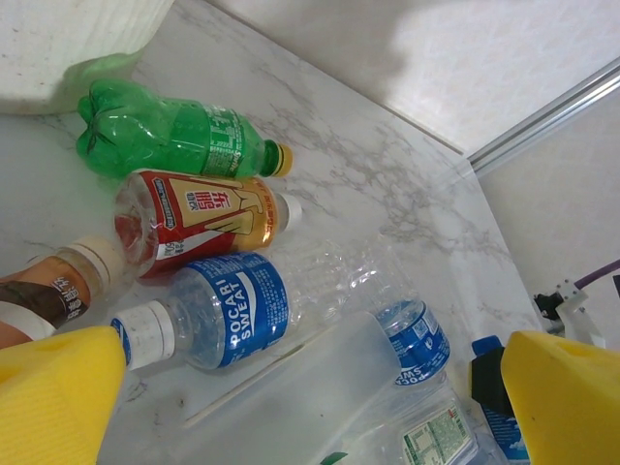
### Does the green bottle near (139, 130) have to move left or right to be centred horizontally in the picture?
Right.

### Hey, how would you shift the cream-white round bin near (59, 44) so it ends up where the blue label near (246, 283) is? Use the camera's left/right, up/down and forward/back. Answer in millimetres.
Right: 97 millimetres, down: 128 millimetres, forward: 13 millimetres.

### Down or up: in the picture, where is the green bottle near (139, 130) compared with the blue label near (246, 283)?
Up.

